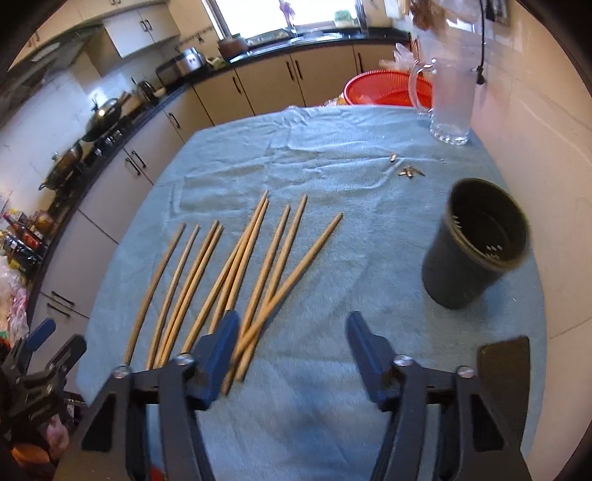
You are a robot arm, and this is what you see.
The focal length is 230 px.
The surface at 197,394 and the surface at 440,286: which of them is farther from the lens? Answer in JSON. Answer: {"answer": "surface at 440,286"}
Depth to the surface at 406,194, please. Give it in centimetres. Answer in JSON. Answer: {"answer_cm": 26.1}
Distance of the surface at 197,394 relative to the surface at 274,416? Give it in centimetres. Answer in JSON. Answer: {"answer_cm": 15.3}
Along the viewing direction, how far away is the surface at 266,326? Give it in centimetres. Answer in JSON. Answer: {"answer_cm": 22.4}
